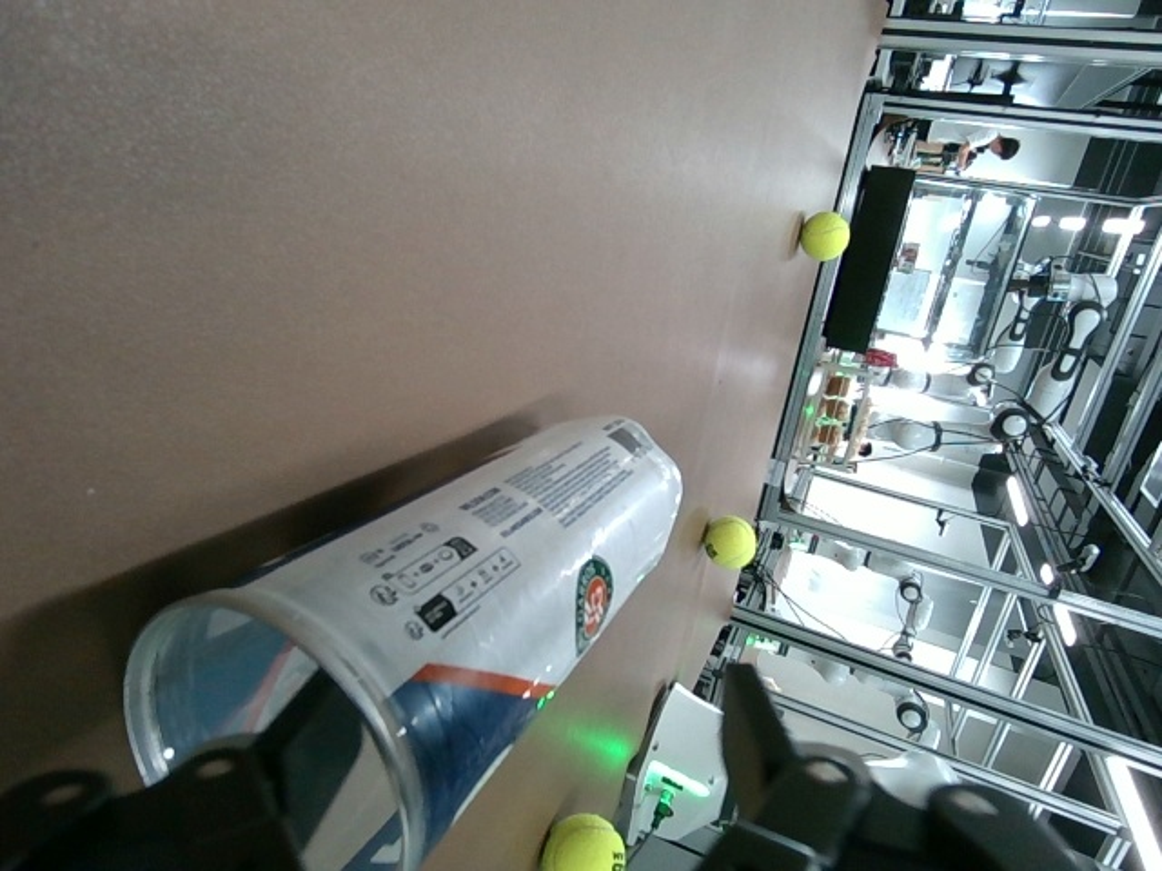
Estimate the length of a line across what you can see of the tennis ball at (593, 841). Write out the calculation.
Actual span ≈ 6.0 cm
Edges: (547, 841), (623, 841)
Apparent span = 623 - 547 = 76 px
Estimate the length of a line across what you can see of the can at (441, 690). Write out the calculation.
Actual span ≈ 6.5 cm
Edges: (363, 524), (484, 780)
Apparent span = √((484 - 363)² + (780 - 524)²) = 283 px
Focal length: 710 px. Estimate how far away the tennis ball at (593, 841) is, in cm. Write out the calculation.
Depth = focal length × actual span / apparent span = 710 × 6.0 / 76 = 56.1 cm
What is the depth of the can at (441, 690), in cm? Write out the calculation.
Depth = focal length × actual span / apparent span = 710 × 6.5 / 283 = 16.3 cm
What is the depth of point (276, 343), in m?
0.165
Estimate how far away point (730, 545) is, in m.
0.905
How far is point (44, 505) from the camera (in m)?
0.125
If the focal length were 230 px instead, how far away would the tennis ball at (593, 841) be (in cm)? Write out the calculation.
Depth = focal length × actual span / apparent span = 230 × 6.0 / 76 = 18.2 cm
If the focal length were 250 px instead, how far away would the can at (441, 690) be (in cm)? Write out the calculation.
Depth = focal length × actual span / apparent span = 250 × 6.5 / 283 = 5.7 cm
